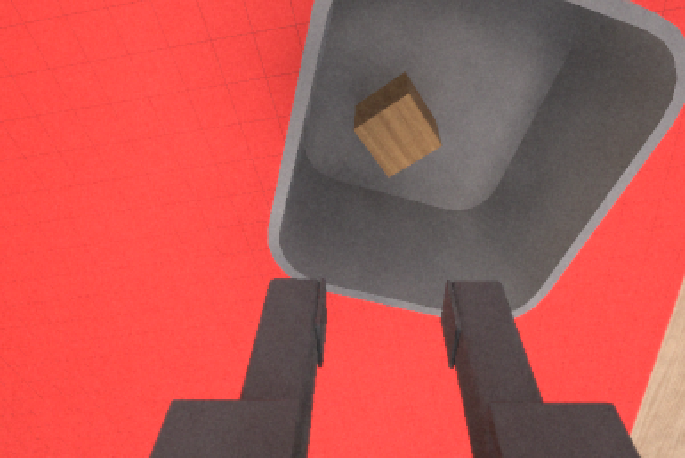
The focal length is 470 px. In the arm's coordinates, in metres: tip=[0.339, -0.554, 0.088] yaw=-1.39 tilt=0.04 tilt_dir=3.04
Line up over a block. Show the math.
Block: pixel (395, 125)
Spot straight below the gripper: (380, 131)
Offset right in the image ≈ 0.007 m
Offset up in the image ≈ 0.003 m
Image right, in the arm's axes = (cos(yaw), sin(yaw)) = (cos(-1.39), sin(-1.39)) = (0.180, -0.984)
Image up, in the arm's axes = (-sin(yaw), cos(yaw)) = (0.984, 0.180)
Move = offset right × image right + offset up × image up = 0.007 × (0.180, -0.984) + 0.003 × (0.984, 0.180) = (0.004, -0.006) m
Target = tip + move = (0.339, -0.554) + (0.004, -0.006) = (0.343, -0.560) m
Length of the move = √(0.004² + (-0.006)²) = 0.007 m
Lined up before the move (within 0.02 m)? 0.007 < 0.02, so yes
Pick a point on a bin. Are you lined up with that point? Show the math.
Bin: pixel (497, 104)
Spot straight below the gripper: (380, 131)
Offset right in the image ≈ 0.057 m
Offset up in the image ≈ 0.002 m
Image right, in the arm's axes = (cos(yaw), sin(yaw)) = (cos(-1.39), sin(-1.39)) = (0.180, -0.984)
Image up, in the arm's axes = (-sin(yaw), cos(yaw)) = (0.984, 0.180)
Move = offset right × image right + offset up × image up = 0.057 × (0.180, -0.984) + 0.002 × (0.984, 0.180) = (0.012, -0.056) m
Target = tip + move = (0.339, -0.554) + (0.012, -0.056) = (0.351, -0.610) m
Length of the move = √(0.012² + (-0.056)²) = 0.057 m
Lined up (within 0.02 m)? 0.057 ≥ 0.02, so no
